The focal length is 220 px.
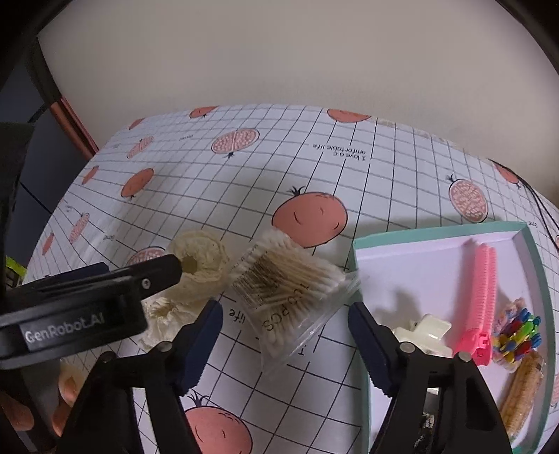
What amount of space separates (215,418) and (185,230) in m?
0.187

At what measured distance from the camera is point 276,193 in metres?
0.224

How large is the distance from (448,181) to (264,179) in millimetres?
223

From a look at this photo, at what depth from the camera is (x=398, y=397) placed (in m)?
0.042

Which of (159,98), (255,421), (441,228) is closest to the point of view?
(255,421)

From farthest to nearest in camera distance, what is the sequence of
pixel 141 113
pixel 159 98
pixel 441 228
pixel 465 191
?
pixel 141 113, pixel 159 98, pixel 465 191, pixel 441 228

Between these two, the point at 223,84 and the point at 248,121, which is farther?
the point at 223,84

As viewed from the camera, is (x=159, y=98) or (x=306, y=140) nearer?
(x=306, y=140)

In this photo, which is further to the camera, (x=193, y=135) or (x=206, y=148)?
(x=193, y=135)

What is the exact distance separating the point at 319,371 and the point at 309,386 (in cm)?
1.4

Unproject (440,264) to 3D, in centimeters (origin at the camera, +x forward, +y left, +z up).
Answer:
(14.9, -14.1, -3.0)

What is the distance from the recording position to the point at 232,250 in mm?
195

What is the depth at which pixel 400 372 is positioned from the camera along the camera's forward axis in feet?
0.183

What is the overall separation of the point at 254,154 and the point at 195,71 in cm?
33.6

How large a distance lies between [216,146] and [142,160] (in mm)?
169

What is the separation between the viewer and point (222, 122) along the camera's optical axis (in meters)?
0.339

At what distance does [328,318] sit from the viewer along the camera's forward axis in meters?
0.125

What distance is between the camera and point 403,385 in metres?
0.046

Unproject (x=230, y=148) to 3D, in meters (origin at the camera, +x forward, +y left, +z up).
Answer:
(0.287, 0.068, 0.112)

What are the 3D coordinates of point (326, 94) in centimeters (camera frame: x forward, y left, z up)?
(32.7, -8.1, 23.8)

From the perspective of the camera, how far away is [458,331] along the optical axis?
115mm

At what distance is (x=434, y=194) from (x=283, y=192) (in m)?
0.169

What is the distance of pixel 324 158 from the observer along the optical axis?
0.244 meters
